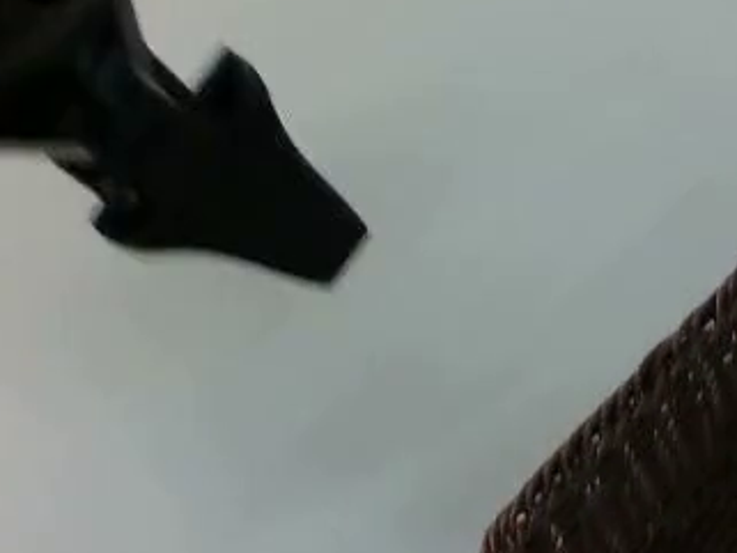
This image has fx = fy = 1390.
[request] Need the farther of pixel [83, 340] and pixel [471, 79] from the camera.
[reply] pixel [471, 79]
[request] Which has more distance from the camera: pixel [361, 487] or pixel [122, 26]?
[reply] pixel [361, 487]
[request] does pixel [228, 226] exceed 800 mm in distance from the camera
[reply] no
